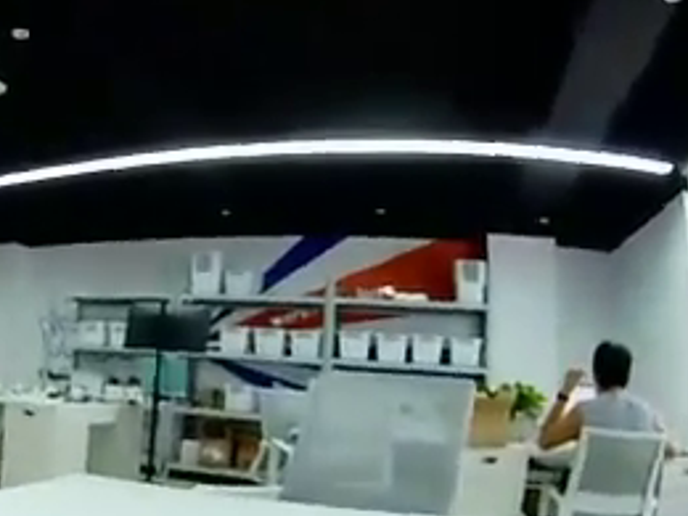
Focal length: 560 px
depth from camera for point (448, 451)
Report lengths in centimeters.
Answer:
126.1 centimeters.
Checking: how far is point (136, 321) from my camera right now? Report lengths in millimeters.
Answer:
3809 millimeters.
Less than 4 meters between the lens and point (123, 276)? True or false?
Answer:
False.
